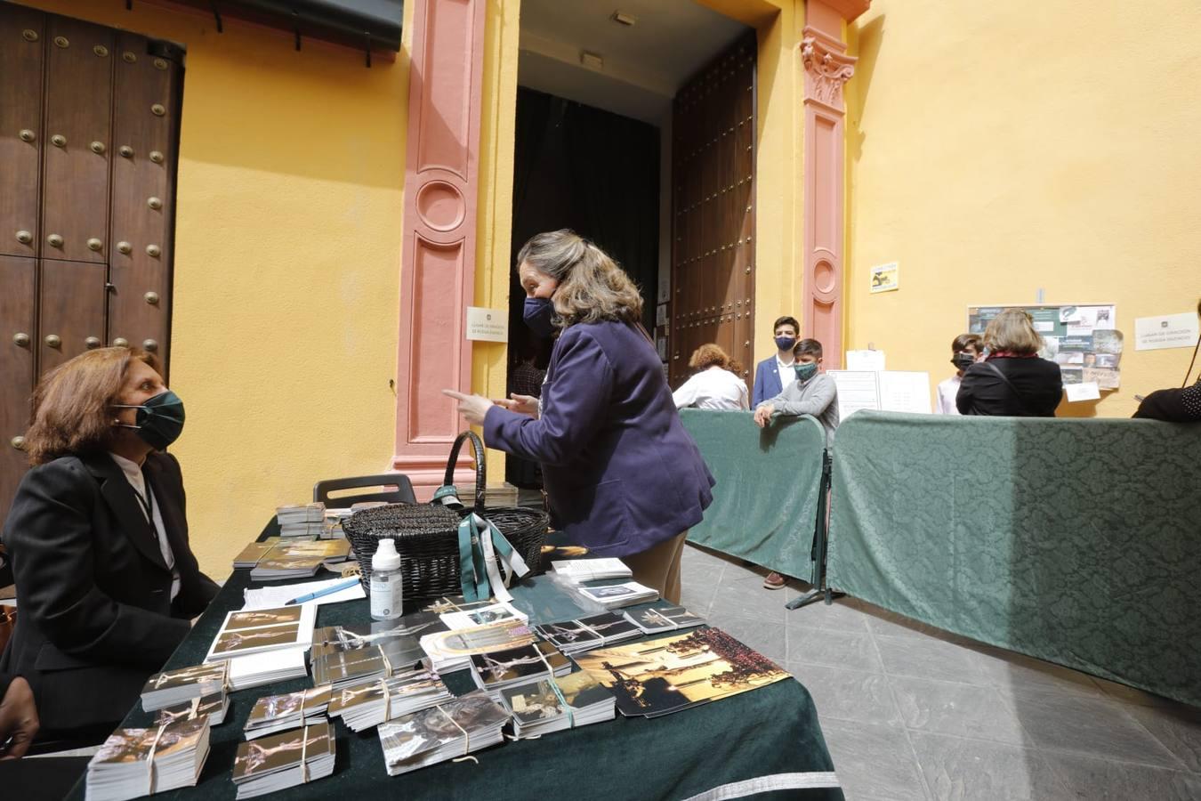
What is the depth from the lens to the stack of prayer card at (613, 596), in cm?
130.3
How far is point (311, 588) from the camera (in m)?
1.307
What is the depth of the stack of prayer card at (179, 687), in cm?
85.6
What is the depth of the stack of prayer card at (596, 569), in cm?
144.9
